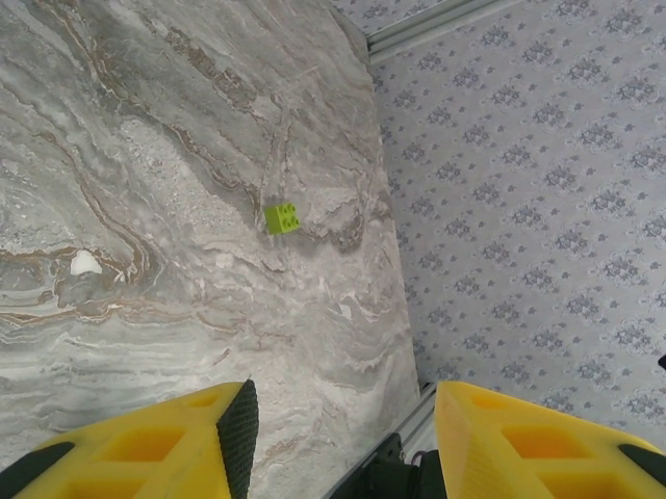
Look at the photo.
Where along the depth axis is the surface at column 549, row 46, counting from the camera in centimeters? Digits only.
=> 72.2
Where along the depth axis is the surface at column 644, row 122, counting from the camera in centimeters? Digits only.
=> 65.9
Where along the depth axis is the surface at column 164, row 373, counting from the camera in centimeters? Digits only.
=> 33.0
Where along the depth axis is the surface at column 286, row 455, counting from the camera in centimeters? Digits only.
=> 43.7
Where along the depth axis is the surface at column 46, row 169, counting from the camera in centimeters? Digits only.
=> 27.6
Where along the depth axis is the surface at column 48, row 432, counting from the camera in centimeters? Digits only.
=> 25.4
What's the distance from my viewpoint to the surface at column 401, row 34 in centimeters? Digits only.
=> 84.2
